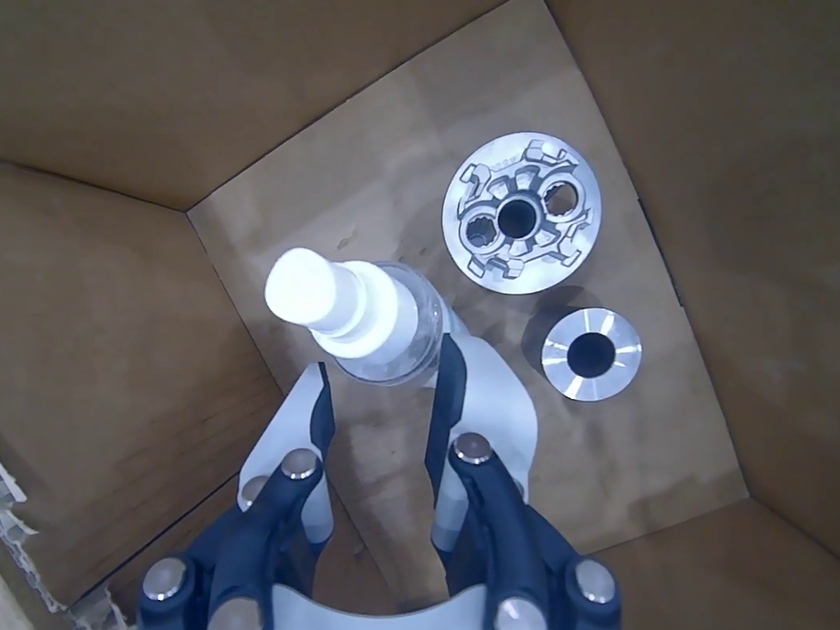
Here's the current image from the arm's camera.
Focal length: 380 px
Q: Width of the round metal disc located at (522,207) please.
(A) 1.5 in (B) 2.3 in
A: (B)
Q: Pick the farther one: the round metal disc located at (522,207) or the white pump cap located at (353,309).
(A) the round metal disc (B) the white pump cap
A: (A)
